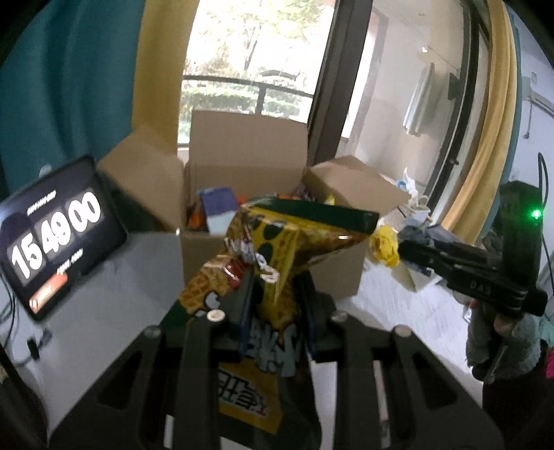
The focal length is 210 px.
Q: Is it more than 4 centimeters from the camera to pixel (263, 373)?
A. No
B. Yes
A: B
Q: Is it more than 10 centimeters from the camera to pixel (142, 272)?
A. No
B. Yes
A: B
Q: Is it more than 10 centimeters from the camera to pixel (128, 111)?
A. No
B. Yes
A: B
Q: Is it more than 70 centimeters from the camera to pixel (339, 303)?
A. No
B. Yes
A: A
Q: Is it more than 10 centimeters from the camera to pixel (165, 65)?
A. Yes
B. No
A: A
